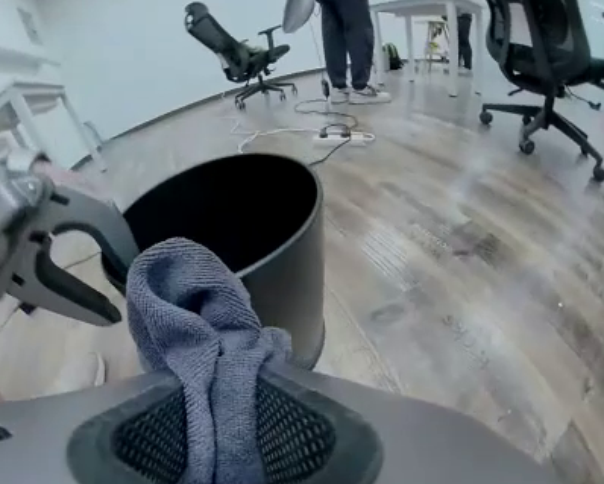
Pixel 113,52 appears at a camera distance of 1.92 meters.
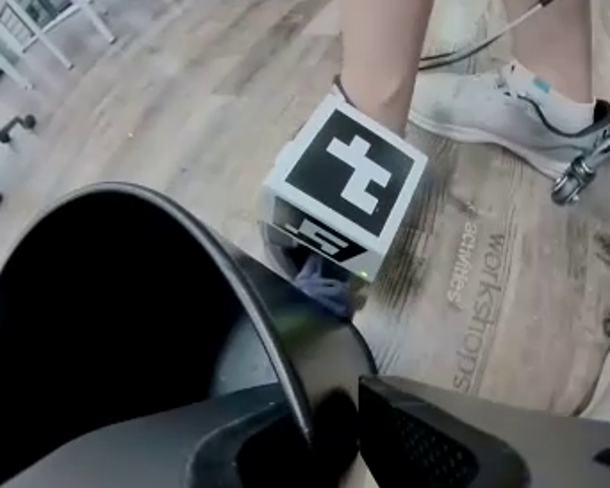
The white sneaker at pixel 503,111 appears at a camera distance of 0.26 meters.
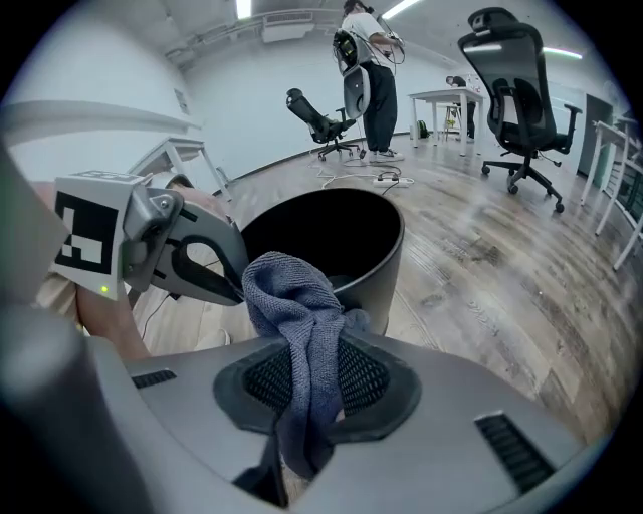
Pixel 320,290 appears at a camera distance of 0.10 meters.
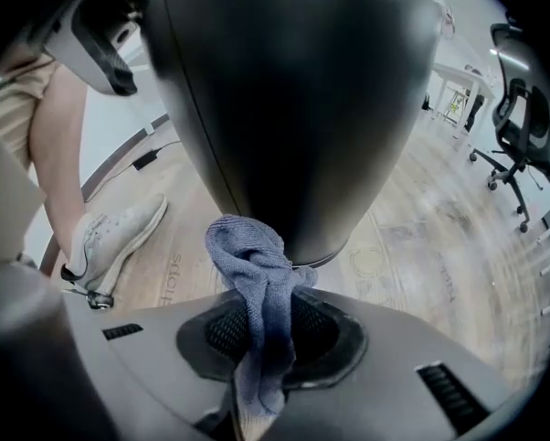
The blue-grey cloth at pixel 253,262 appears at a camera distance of 0.10 meters.
